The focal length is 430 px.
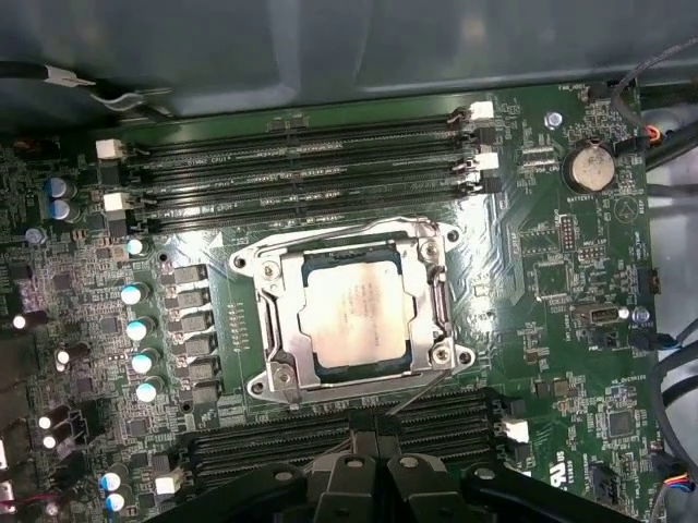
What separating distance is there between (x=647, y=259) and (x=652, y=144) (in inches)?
2.16

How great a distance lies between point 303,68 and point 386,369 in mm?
128

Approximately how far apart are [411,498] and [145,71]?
0.154 metres

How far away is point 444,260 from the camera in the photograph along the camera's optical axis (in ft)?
0.628

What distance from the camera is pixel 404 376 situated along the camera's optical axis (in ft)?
0.639

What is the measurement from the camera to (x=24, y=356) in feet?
0.580

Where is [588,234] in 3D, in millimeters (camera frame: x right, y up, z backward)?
(113, 15, -202)

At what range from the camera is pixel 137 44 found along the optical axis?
5.02 inches

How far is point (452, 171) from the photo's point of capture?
191 mm

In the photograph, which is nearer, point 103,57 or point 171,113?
point 103,57

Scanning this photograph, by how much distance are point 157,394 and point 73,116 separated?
0.394ft

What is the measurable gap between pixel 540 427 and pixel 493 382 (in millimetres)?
33

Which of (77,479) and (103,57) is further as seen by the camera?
(77,479)

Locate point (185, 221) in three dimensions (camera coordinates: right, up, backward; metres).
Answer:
(-0.070, 0.019, -0.185)

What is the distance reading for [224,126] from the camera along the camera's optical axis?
0.604 ft

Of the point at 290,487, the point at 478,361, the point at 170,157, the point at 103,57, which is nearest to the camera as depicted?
the point at 290,487

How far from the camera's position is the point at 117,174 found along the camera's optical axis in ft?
0.540

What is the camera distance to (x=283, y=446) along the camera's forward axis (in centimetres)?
19.3

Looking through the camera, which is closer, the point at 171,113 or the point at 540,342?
the point at 171,113

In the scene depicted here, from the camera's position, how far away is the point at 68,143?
0.180 meters

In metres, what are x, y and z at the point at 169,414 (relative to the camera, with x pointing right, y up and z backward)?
(-0.080, -0.066, -0.190)

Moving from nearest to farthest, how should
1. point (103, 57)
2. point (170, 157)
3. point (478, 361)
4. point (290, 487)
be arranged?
1. point (290, 487)
2. point (103, 57)
3. point (170, 157)
4. point (478, 361)

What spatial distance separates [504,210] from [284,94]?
0.361ft
